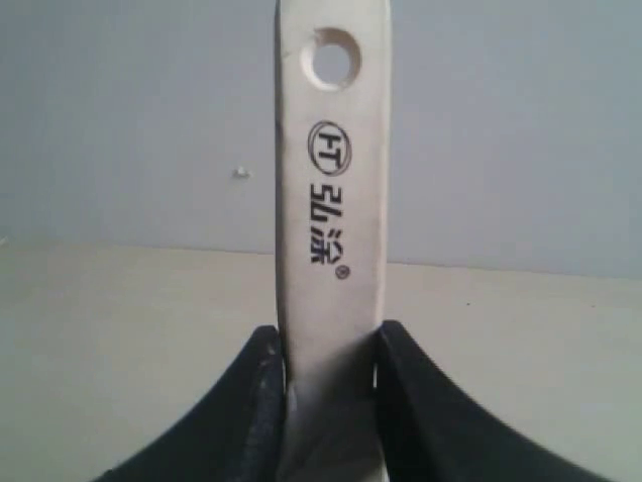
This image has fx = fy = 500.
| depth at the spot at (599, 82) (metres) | 0.419 |
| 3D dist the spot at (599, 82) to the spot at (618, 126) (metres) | 0.045 |
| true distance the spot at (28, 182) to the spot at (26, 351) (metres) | 0.298 |
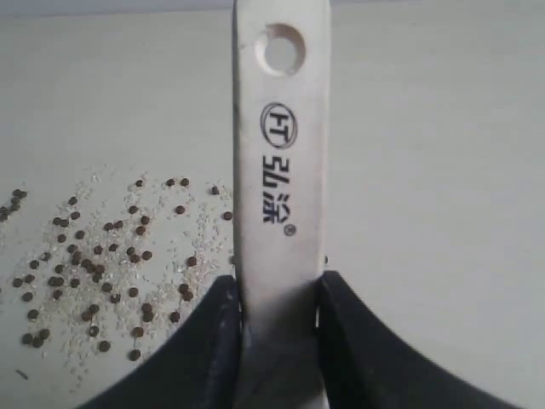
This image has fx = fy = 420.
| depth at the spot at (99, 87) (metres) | 0.524 |
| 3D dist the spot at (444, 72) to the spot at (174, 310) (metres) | 0.347 |
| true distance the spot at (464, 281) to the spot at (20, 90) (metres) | 0.558 |
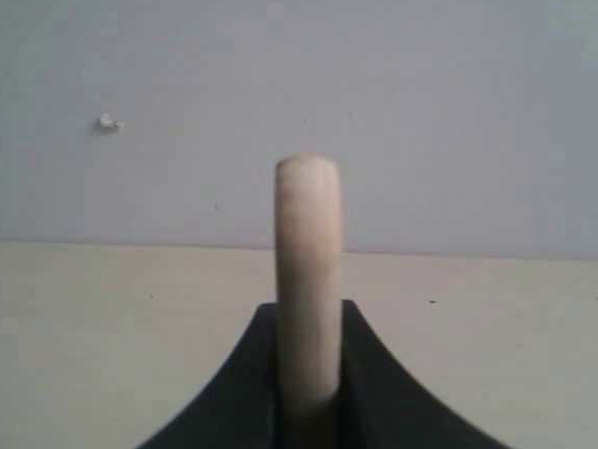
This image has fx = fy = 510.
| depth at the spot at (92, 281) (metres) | 0.454 |
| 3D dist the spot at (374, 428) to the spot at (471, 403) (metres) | 0.268 |
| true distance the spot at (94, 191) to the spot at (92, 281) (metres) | 0.085 |
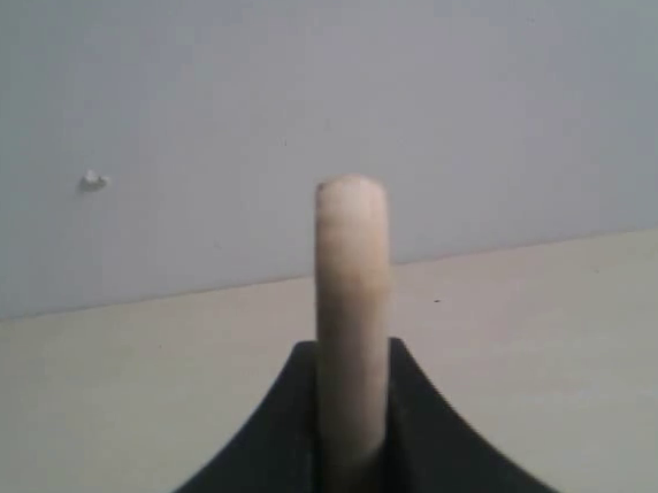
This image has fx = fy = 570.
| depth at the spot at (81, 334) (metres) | 0.514 |
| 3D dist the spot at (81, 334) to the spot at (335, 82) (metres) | 0.316 |
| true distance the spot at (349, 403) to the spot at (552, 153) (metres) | 0.385 |
